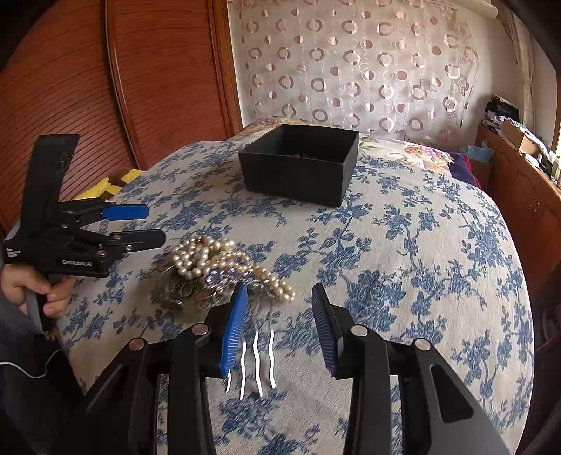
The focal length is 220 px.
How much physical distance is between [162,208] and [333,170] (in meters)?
0.24

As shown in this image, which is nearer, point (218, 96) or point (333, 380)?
point (333, 380)

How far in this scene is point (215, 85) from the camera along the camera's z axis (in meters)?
1.07

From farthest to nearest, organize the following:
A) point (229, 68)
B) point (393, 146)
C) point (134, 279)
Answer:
point (229, 68) > point (393, 146) > point (134, 279)

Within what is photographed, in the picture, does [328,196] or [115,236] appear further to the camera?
[328,196]

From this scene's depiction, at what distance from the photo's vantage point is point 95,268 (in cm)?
11.3

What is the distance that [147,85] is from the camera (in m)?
0.68

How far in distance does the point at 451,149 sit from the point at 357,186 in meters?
2.08

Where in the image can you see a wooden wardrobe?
[105,88]

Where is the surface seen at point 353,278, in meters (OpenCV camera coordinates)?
(0.063, 0.036, 0.174)

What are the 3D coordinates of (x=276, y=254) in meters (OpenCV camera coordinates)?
(-0.002, 0.017, 0.202)

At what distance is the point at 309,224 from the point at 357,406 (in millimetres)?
193

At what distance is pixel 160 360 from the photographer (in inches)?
2.39

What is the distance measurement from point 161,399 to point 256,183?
255 millimetres

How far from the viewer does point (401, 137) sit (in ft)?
5.46

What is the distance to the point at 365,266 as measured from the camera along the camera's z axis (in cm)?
18.1

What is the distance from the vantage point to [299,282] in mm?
177

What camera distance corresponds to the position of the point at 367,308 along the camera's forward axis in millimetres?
151

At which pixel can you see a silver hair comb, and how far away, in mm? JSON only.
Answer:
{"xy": [256, 357], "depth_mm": 134}
